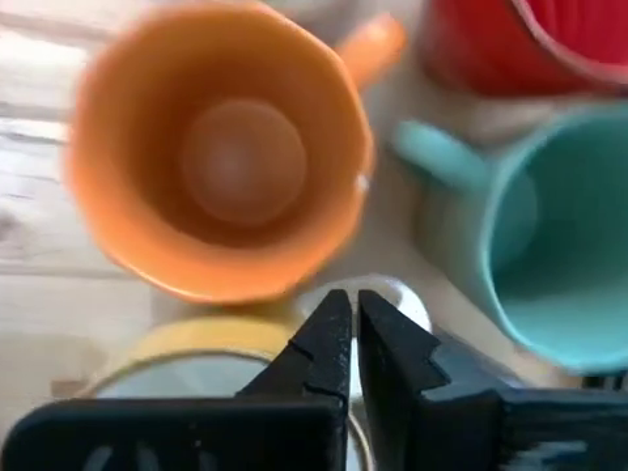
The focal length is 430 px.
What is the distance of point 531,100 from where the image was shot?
16.3 centimetres

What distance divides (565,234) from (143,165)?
196mm

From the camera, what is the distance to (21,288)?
0.26 meters

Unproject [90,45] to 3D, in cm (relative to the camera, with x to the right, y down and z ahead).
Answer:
(-13.0, -11.1, 24.5)

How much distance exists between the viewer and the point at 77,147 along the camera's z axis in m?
0.12

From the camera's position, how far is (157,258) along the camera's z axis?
136 millimetres

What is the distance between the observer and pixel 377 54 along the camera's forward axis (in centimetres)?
13.7

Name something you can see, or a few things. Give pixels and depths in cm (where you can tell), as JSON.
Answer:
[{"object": "red mug", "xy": [555, 38]}, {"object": "orange mug", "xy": [220, 149], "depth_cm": 20.9}, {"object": "teal mug", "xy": [580, 236], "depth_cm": 19.8}]

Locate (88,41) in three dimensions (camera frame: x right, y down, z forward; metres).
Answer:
(-0.131, -0.113, 0.244)

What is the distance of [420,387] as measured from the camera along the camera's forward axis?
0.199 ft

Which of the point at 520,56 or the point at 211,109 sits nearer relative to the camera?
the point at 520,56

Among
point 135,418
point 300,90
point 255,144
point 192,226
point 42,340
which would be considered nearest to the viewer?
point 135,418

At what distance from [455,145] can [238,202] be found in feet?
0.36

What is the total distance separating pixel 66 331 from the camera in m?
0.27

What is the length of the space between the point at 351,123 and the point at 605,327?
12.2cm

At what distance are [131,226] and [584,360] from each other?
158mm

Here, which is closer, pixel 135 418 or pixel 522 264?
pixel 135 418

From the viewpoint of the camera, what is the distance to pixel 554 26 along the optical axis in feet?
0.65
